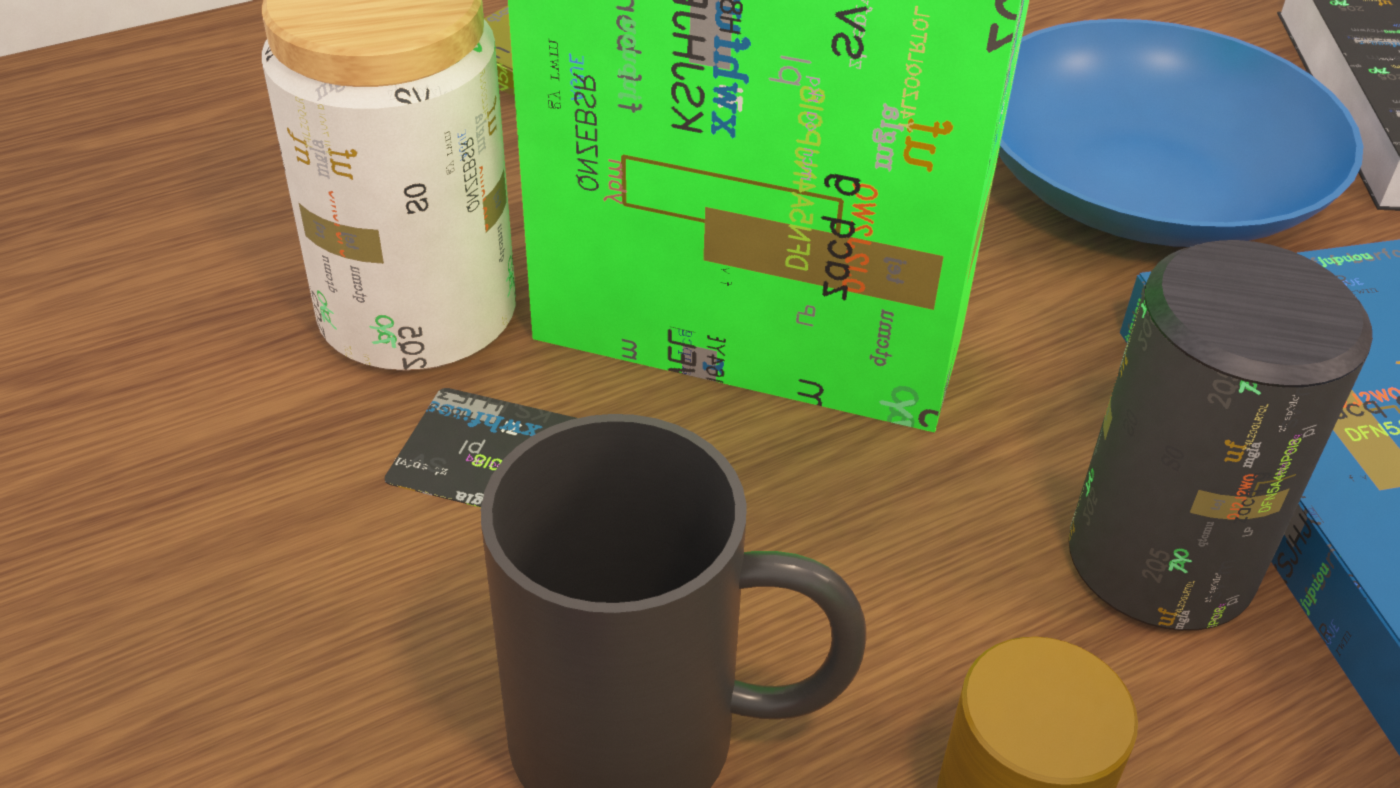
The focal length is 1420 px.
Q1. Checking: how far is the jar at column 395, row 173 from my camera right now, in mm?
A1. about 499 mm

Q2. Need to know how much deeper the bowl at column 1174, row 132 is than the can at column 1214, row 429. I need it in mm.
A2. about 284 mm

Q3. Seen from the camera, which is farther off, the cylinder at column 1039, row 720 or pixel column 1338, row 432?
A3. pixel column 1338, row 432

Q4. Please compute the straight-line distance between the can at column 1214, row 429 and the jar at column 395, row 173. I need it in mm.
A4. about 284 mm

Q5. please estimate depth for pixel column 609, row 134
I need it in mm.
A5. about 505 mm

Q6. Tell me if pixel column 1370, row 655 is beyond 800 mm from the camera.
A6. no

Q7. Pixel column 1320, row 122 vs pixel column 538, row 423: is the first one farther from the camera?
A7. yes

